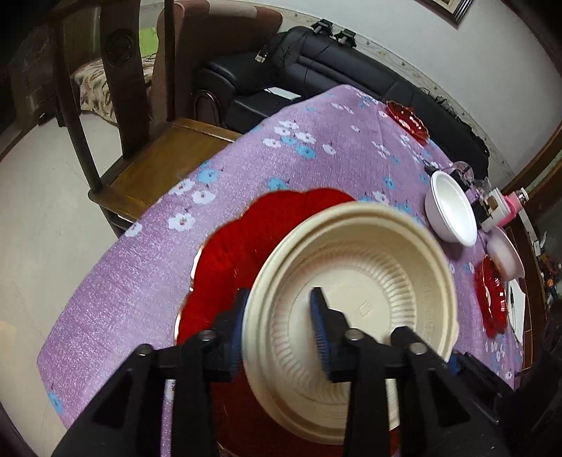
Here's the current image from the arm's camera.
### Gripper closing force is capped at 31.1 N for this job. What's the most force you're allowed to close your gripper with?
My closing force is capped at 31.1 N.

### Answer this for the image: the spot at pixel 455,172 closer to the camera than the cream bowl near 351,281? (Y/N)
N

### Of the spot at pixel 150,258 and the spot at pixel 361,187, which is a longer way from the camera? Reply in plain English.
The spot at pixel 361,187, I'd say.

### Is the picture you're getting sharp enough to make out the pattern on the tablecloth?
Yes, the flowers on the cloth are clear enough to make out.

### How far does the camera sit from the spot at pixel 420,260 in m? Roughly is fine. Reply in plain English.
Roughly 0.13 metres.

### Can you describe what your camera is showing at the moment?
My black gripper is at a cream bowl over a red plate on a table with a purple floral cloth, with more dishes further along, a wooden chair to the left and a black sofa behind.

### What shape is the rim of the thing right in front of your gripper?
Its rim is round.

